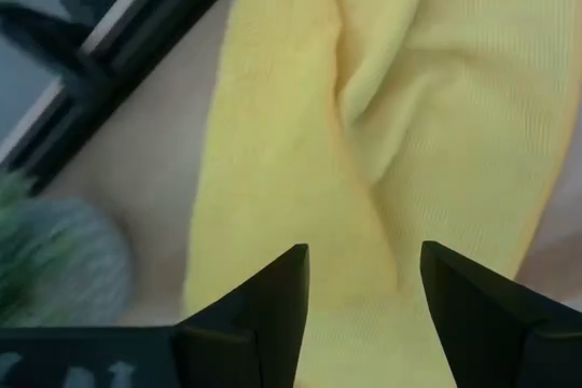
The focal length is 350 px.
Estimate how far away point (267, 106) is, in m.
0.17
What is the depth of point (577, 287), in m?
0.16
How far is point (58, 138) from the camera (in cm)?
21.4
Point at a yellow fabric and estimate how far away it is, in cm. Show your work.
Pixel: (390, 123)
Opposite edges: (204, 155), (541, 208)
Apparent span = sqrt((541 - 204)^2 + (208 - 155)^2) = 341 px
Physical span: about 17.3 cm
Depth = focal length * physical span / apparent span = 350 * 17.3 / 341 = 17.8 cm
